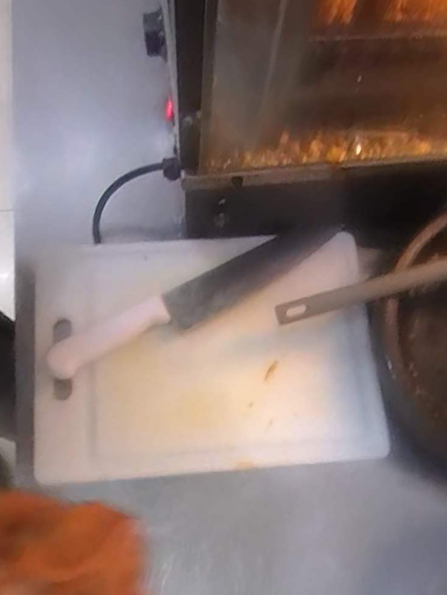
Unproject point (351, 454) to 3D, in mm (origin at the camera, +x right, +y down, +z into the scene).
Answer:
(126, 158, 465)

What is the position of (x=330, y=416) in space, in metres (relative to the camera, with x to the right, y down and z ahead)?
(0.106, 0.122, 0.473)

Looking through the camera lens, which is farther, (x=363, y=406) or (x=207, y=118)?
(x=363, y=406)

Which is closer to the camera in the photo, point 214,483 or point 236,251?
point 214,483

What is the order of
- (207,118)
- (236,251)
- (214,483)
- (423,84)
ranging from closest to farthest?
(207,118) < (423,84) < (214,483) < (236,251)

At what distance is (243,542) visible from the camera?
442mm

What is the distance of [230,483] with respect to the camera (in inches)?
17.83

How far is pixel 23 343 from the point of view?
1.576 ft

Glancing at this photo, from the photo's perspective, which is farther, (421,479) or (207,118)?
(421,479)

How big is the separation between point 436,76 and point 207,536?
442mm

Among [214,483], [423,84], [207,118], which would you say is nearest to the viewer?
[207,118]

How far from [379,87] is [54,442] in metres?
0.425

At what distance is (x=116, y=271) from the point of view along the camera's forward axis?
1.672ft

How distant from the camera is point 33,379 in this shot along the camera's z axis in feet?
1.521

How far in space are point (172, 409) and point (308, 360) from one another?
14.6 cm

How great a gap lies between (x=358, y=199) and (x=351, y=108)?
10.9 cm

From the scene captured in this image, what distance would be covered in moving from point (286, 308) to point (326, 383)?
8.9 cm

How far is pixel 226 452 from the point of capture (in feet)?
1.497

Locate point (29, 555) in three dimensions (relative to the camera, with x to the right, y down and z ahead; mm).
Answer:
(-167, 222, 378)

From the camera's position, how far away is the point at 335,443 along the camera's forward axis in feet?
1.531

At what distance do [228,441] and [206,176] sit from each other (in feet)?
0.828

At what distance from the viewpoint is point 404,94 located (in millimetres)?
409

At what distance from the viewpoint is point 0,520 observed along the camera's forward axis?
1.316ft
